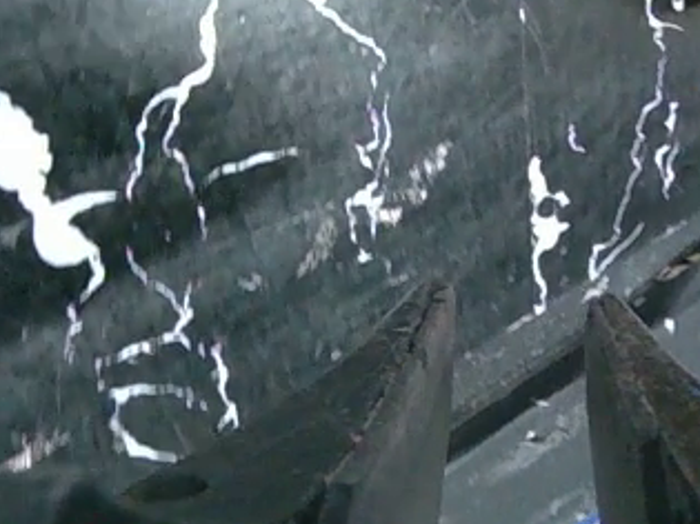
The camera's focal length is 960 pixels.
1. distance camera the spot at (614,500)
Around 0.097 meters
2. Depth estimate for the spot at (607,287), please.
Around 0.246 meters
3. Where along the depth axis is the spot at (365,454), counting from the camera?
Around 0.085 meters
